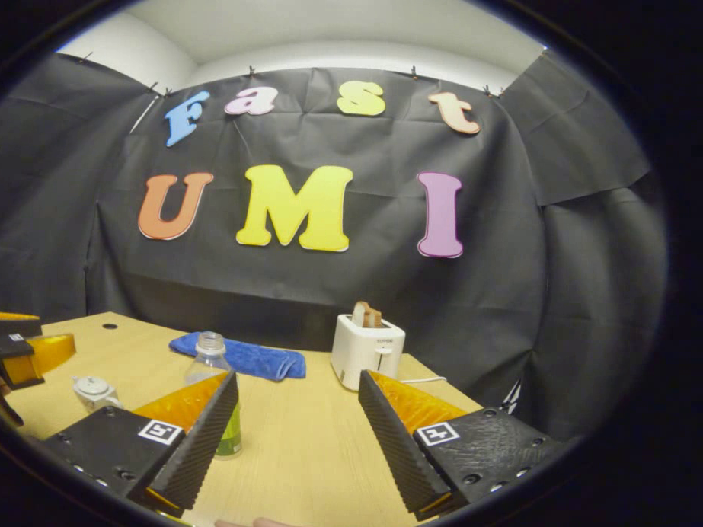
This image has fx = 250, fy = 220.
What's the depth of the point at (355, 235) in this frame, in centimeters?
Estimated at 71.5 centimeters.

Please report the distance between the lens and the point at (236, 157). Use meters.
Roughly 0.753 meters from the viewpoint.

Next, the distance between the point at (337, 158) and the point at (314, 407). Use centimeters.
It's about 80.1 centimeters.

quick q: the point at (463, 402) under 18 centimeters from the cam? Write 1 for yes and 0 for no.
0

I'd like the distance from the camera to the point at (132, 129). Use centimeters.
Somewhere near 74.6 centimeters.

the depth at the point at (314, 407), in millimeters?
Depth: 384 millimeters.

